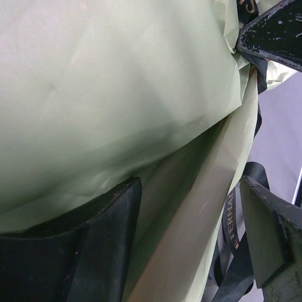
Q: The gripper must shift which way to line up with the paper at pixel column 96, row 94, left or right? Use a full sentence.
A: The paper at pixel column 96, row 94 is positioned to the gripper's left.
Q: How far into the scene is the paper at pixel column 96, row 94, counting from the camera? A rough figure will do. Use a full sentence.
A: Along the camera's viewing axis, the paper at pixel column 96, row 94 is 11cm out.
